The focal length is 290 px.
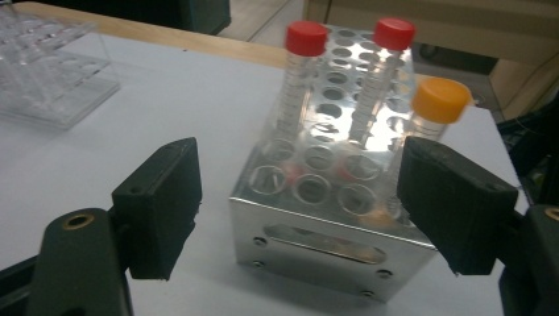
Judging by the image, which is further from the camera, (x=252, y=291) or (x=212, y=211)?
(x=212, y=211)

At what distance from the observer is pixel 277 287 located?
185 millimetres

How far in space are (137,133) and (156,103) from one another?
0.050 m

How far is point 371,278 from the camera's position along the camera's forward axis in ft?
0.535

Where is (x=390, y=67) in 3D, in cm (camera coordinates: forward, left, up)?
(16.3, -6.4, 5.1)

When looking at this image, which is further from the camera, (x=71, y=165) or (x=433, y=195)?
(x=71, y=165)

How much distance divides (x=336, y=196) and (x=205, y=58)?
1.029ft

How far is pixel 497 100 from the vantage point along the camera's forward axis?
1645 millimetres

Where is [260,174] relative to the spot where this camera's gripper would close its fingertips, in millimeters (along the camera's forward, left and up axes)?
(42, 19, -2)

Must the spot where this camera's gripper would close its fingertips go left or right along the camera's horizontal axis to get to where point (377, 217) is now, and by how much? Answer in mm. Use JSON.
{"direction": "right", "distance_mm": 39}

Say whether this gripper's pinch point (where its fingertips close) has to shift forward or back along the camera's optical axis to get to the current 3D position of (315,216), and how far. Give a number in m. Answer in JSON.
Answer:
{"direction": "forward", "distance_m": 0.025}

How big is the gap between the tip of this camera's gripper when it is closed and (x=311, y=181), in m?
0.042

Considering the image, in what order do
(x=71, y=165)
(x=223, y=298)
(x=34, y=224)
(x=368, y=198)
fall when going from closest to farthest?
(x=368, y=198) < (x=223, y=298) < (x=34, y=224) < (x=71, y=165)

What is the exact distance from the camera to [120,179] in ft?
0.779

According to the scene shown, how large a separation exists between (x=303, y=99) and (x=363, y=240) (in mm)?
82

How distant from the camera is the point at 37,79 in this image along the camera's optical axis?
0.792ft

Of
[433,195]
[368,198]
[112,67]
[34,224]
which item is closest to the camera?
[433,195]

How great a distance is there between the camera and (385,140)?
180mm

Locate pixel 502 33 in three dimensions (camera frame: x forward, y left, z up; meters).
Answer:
(1.211, -0.952, 0.531)

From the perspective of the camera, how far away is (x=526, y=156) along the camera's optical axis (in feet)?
3.894

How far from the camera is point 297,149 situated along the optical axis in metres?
0.170

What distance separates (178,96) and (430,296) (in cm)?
30.0

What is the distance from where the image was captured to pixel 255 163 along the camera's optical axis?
0.160 meters

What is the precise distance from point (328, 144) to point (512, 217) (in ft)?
0.360

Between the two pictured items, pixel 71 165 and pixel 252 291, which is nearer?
pixel 252 291

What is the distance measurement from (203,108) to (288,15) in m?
2.383

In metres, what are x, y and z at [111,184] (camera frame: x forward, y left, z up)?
(0.232, 0.137, -0.022)
